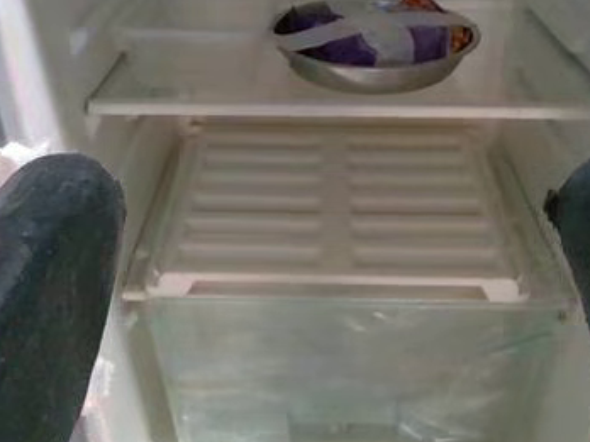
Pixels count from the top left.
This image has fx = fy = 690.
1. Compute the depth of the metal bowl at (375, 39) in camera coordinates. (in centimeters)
50.2 centimeters
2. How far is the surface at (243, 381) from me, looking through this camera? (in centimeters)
66.9 centimeters
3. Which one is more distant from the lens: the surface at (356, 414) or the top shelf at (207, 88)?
the surface at (356, 414)
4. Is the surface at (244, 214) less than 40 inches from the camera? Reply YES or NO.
YES
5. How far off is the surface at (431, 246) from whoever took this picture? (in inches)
23.7 inches
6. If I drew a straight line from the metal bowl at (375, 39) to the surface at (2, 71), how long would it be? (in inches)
10.2 inches
